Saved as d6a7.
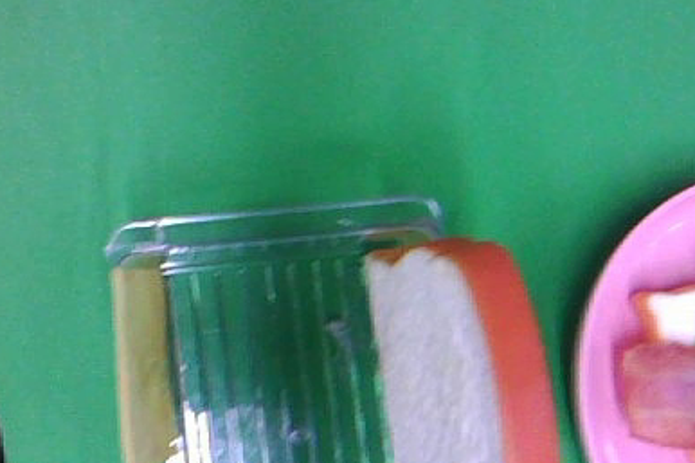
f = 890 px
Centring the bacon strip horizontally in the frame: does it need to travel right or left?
Left
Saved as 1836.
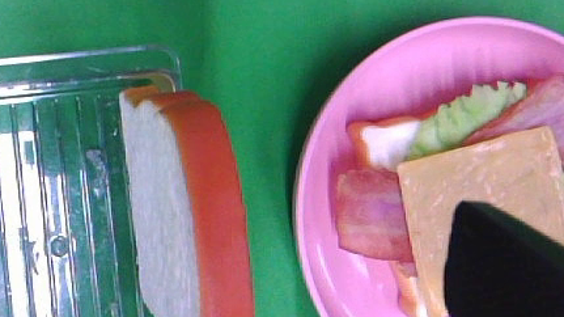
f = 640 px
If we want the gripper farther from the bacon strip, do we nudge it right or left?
Left
